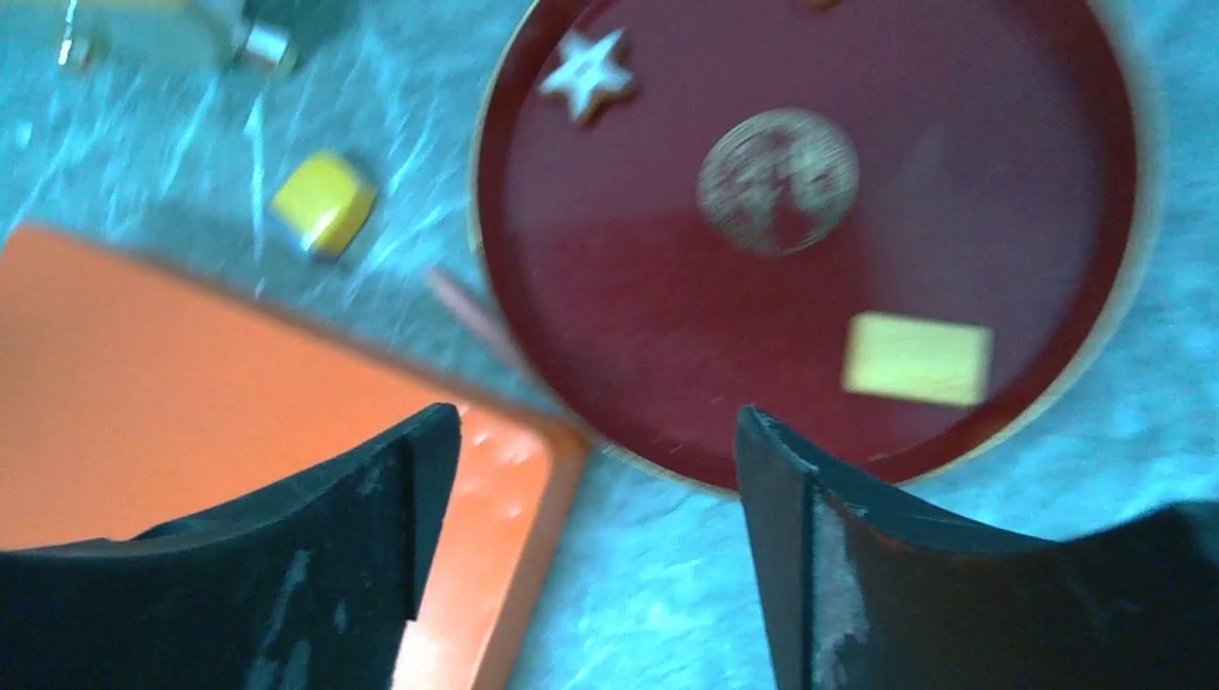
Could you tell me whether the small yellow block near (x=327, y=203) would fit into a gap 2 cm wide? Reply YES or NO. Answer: NO.
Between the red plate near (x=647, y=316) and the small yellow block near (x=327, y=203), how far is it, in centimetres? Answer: 18.5 cm.
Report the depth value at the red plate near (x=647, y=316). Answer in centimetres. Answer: 31.5 cm.
